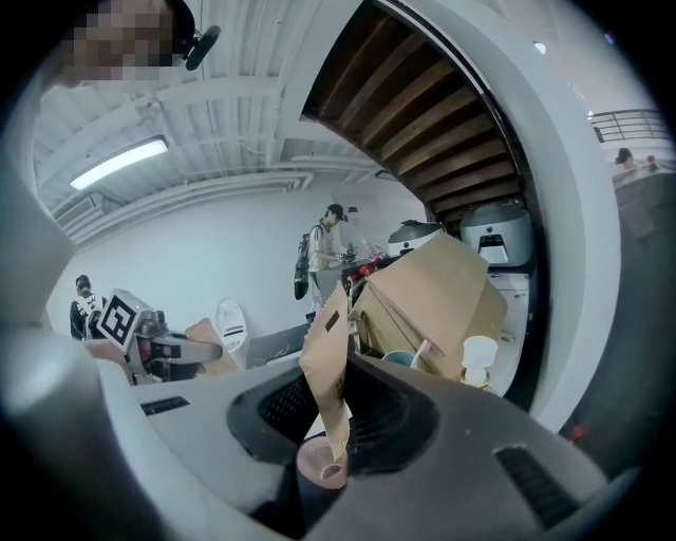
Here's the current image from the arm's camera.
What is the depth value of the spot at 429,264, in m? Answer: Its depth is about 0.460 m.
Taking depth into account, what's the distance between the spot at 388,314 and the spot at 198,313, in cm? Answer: About 269.0 cm, straight-line.
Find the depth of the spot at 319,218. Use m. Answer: It's 2.781 m away.
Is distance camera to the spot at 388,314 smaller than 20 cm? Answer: no
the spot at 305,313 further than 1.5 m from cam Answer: yes
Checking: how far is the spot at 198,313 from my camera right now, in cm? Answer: The spot at 198,313 sits about 186.6 cm away.
